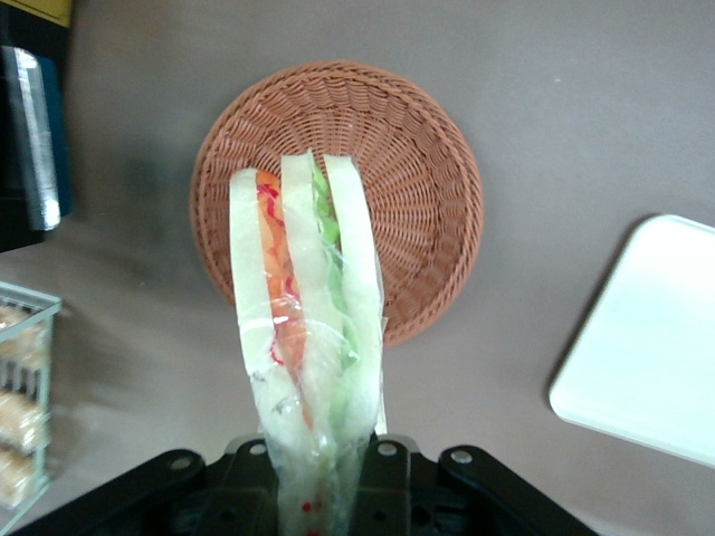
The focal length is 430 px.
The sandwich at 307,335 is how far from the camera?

About 4.7 in

